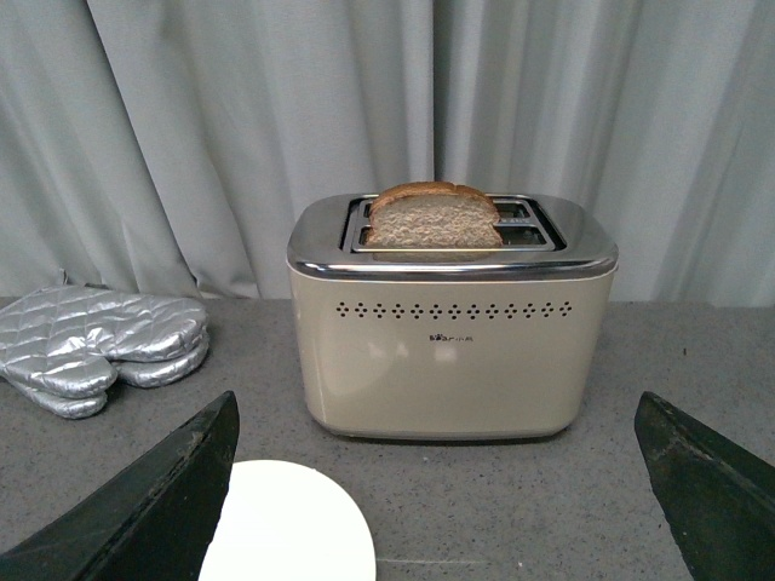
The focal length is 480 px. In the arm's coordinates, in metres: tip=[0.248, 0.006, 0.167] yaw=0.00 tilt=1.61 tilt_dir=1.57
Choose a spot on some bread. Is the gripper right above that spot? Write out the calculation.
Bread: pixel (435, 216)
Spot straight below the gripper: below the picture
Gap right in the picture: about 0.024 m
Gap up in the picture: about 0.257 m
Picture right, in the arm's axes = (cos(yaw), sin(yaw)) = (cos(0.00), sin(0.00)) = (1.000, 0.000)
Picture up, in the arm's axes = (-sin(yaw), cos(yaw)) = (0.000, 1.000)
Move = gap right * picture right + gap up * picture up = 0.024 * (1.000, 0.000) + 0.257 * (0.000, 1.000) = (0.024, 0.257) m
New position = tip + move = (0.248, 0.006) + (0.024, 0.257) = (0.272, 0.263) m
Distance to move = sqrt(0.024^2 + 0.257^2) = 0.258 m
Lined up (within 0.02 m)? 0.258 >= 0.02, so no
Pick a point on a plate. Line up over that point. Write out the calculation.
Plate: pixel (292, 527)
Spot straight below the gripper: below the picture
Gap right in the picture: about -0.088 m
Gap up in the picture: about 0.160 m
Picture right, in the arm's axes = (cos(yaw), sin(yaw)) = (cos(0.00), sin(0.00)) = (1.000, 0.000)
Picture up, in the arm's axes = (-sin(yaw), cos(yaw)) = (0.000, 1.000)
Move = gap right * picture right + gap up * picture up = -0.088 * (1.000, 0.000) + 0.160 * (0.000, 1.000) = (-0.088, 0.160) m
New position = tip + move = (0.248, 0.006) + (-0.088, 0.160) = (0.160, 0.166) m
Distance to move = sqrt((-0.088)^2 + 0.160^2) = 0.183 m
Lined up before the move (within 0.02 m)? 0.183 >= 0.02, so no
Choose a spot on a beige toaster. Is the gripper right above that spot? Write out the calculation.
Beige toaster: pixel (449, 344)
Spot straight below the gripper: below the picture
Gap right in the picture: about 0.033 m
Gap up in the picture: about 0.227 m
Picture right, in the arm's axes = (cos(yaw), sin(yaw)) = (cos(0.00), sin(0.00)) = (1.000, 0.000)
Picture up, in the arm's axes = (-sin(yaw), cos(yaw)) = (0.000, 1.000)
Move = gap right * picture right + gap up * picture up = 0.033 * (1.000, 0.000) + 0.227 * (0.000, 1.000) = (0.033, 0.227) m
New position = tip + move = (0.248, 0.006) + (0.033, 0.227) = (0.281, 0.233) m
Distance to move = sqrt(0.033^2 + 0.227^2) = 0.229 m
Lined up (within 0.02 m)? 0.229 >= 0.02, so no
